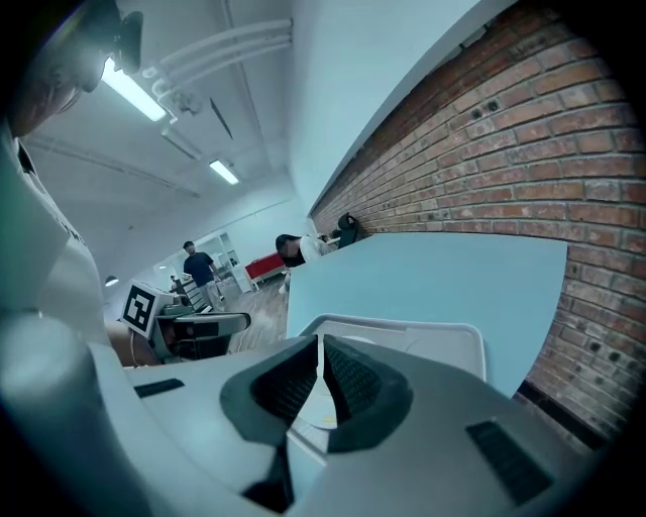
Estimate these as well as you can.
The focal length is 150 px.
Guess how far the surface at (278, 191) is from the lens. Round it. Spell it out. -> Four hundred five centimetres.
Give the pixel coordinates of the tray. Write n/a for anything that's not in the picture. -> (444, 344)
